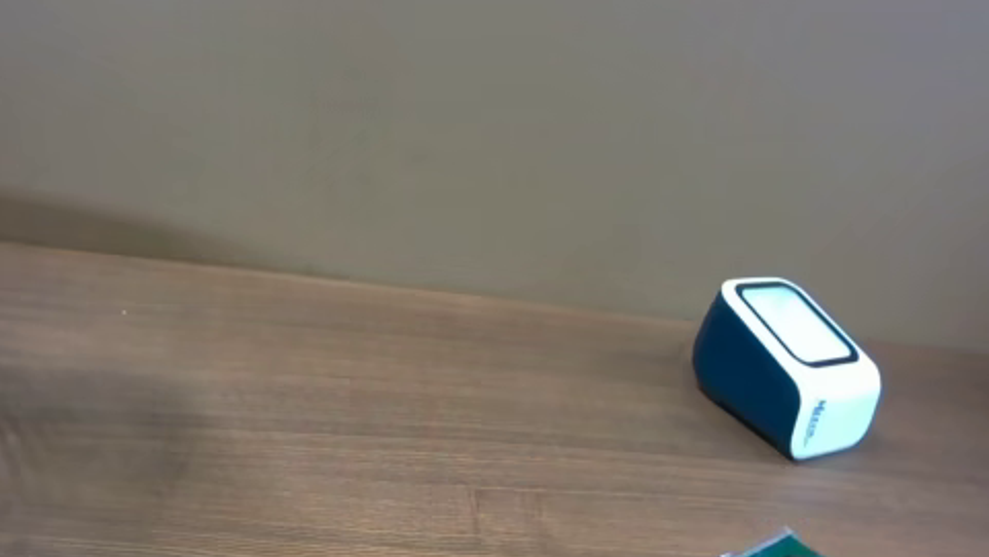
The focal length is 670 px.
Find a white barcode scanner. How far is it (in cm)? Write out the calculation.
Pixel: (788, 373)
Endpoints: (709, 309), (867, 427)
Size in the image = √((867 − 709)² + (427 − 309)²) = 197 px
True size ≈ 13.9 cm
Depth = focal length × true size / size in the image = 670 × 13.9 / 197 = 47.3 cm
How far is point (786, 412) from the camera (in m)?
0.456
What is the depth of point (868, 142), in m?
0.583
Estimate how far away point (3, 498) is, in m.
0.331
